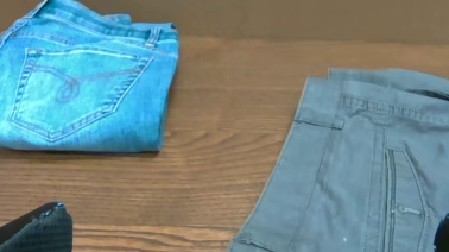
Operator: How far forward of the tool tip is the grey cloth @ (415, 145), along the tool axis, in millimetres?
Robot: It's 240 millimetres.
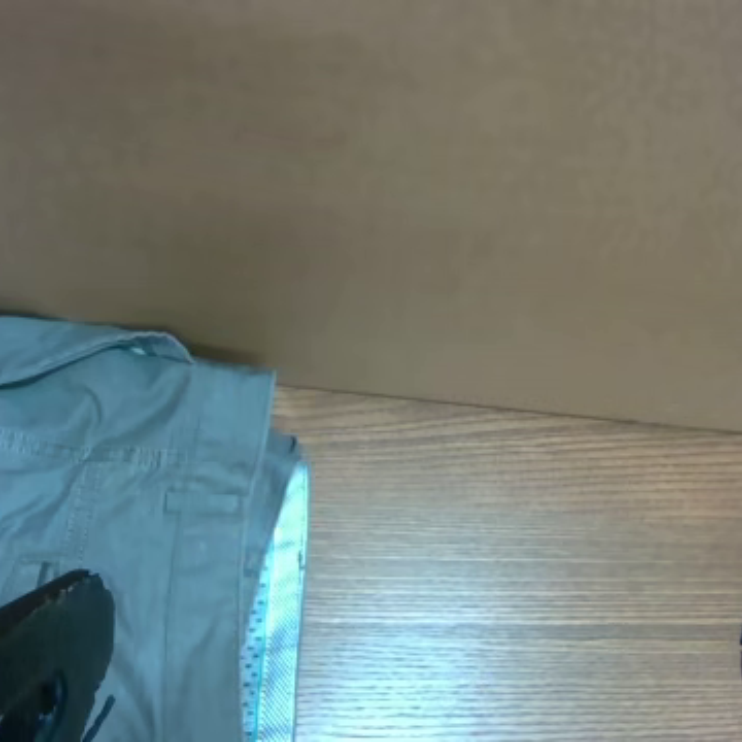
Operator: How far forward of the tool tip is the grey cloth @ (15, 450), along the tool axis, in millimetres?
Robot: It's 233 millimetres.
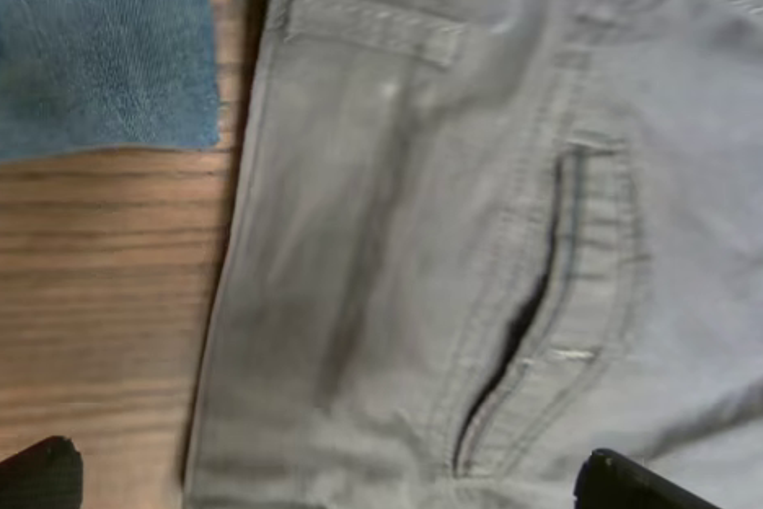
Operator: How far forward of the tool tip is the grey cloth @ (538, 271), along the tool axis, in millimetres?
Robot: It's 106 millimetres.
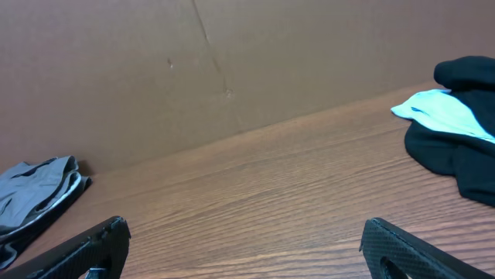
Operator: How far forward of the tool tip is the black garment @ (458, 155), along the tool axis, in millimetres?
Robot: It's 210 millimetres.
